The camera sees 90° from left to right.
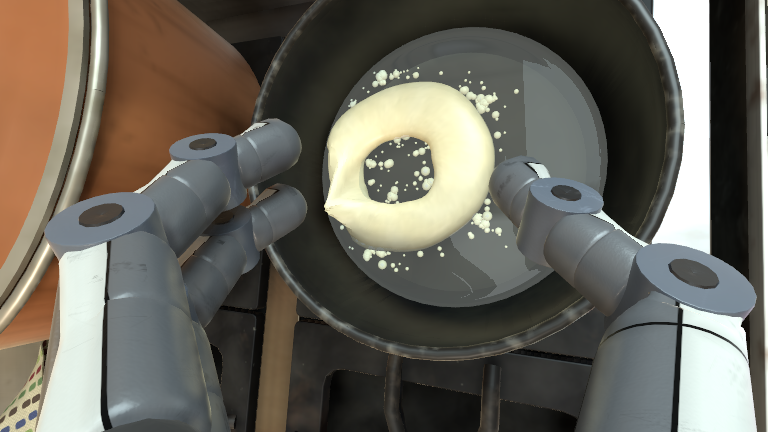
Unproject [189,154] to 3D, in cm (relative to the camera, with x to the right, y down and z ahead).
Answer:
(-4.8, -1.5, 9.5)

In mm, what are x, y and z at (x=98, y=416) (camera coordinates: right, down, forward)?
(-30, 21, 41)

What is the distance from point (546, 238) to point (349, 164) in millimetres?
157

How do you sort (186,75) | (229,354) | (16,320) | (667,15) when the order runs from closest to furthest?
(16,320), (186,75), (667,15), (229,354)

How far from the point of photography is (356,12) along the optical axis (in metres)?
0.212

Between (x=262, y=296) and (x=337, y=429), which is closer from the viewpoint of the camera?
(x=262, y=296)

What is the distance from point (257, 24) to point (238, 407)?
0.323 meters

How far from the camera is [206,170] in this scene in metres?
0.092

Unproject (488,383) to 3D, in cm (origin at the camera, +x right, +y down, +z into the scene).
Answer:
(6.2, 9.9, 23.0)

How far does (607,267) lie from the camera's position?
0.084m

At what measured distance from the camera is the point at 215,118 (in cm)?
22.6

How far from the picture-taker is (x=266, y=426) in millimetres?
301

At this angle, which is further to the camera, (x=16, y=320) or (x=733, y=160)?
(x=733, y=160)

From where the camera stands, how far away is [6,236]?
15.2 cm

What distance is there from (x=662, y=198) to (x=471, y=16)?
0.467 ft

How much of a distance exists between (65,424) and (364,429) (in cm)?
34.7

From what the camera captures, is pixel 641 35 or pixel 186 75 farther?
pixel 186 75

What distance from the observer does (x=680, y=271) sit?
7.6 cm

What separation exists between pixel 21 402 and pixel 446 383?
390 millimetres

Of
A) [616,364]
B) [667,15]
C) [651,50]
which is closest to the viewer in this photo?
[616,364]

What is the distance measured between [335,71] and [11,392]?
1.592ft

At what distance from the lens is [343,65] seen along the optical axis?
235 millimetres

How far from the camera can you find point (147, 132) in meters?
0.183
